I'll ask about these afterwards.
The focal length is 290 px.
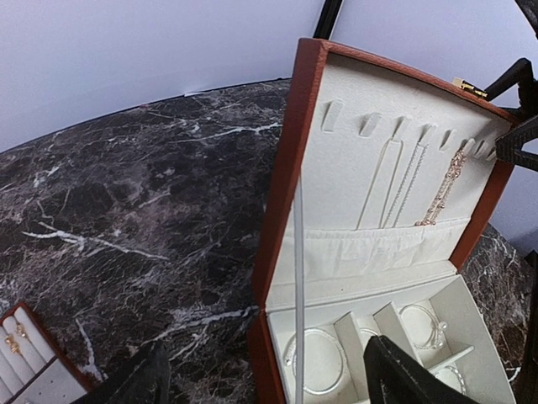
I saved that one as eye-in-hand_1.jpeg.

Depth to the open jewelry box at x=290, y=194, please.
148 millimeters.
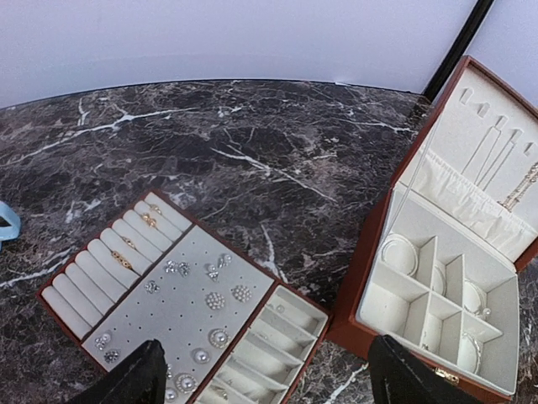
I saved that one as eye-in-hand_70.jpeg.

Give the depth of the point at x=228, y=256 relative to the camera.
250 millimeters.
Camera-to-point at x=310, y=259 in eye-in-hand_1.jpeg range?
199 millimeters.
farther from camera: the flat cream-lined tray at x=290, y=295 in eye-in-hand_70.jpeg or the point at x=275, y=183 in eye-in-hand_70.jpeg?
The point at x=275, y=183 in eye-in-hand_70.jpeg.
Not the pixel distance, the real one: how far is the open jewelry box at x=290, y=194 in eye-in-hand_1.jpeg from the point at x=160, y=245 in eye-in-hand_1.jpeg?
180 millimeters.
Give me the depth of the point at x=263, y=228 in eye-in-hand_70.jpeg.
304 millimeters.
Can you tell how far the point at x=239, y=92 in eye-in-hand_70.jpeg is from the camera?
452 millimeters.
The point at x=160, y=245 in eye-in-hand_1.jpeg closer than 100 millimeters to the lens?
No.
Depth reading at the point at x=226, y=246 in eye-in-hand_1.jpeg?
293 millimeters.
